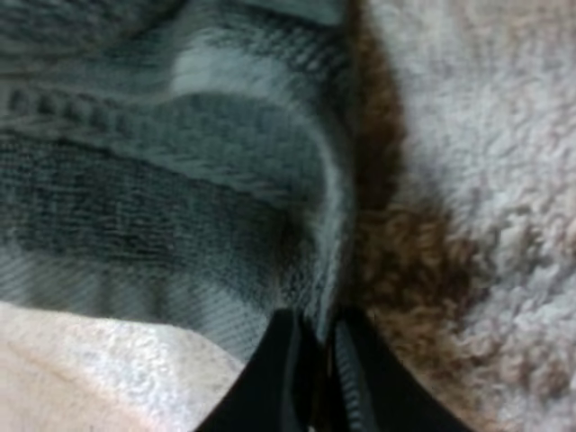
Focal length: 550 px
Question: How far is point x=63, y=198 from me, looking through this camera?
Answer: Around 14.4 cm.

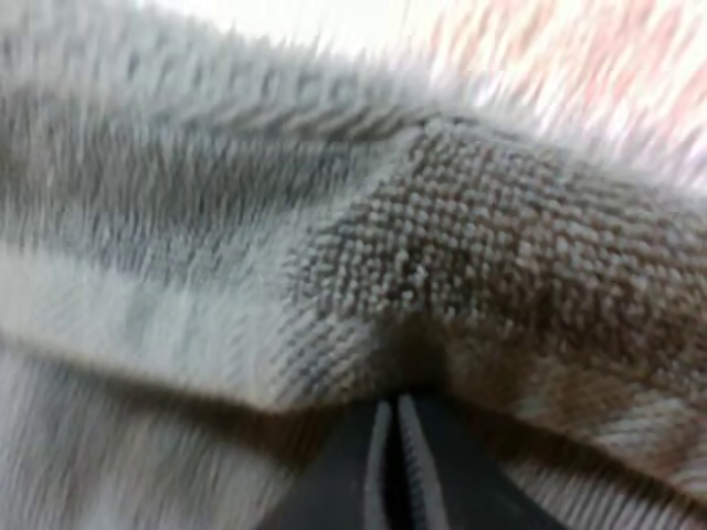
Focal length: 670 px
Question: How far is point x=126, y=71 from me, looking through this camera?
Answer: Around 13.8 cm.

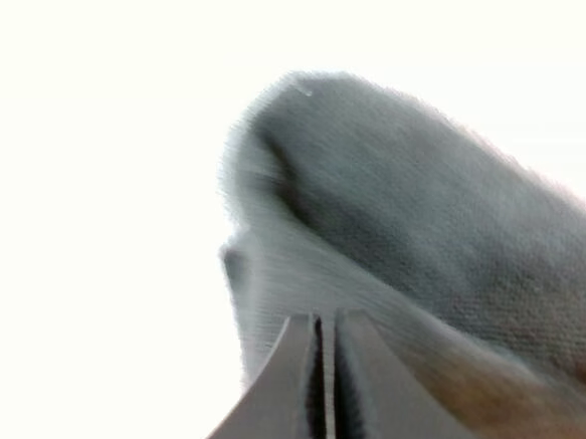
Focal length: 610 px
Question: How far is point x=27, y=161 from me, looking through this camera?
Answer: Around 32.1 cm.

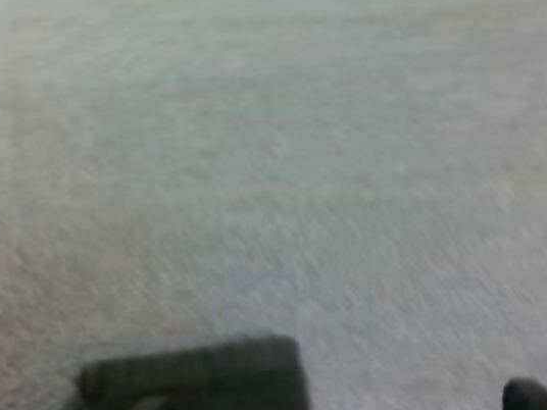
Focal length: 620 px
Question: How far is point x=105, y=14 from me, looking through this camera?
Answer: Around 38.3 cm.

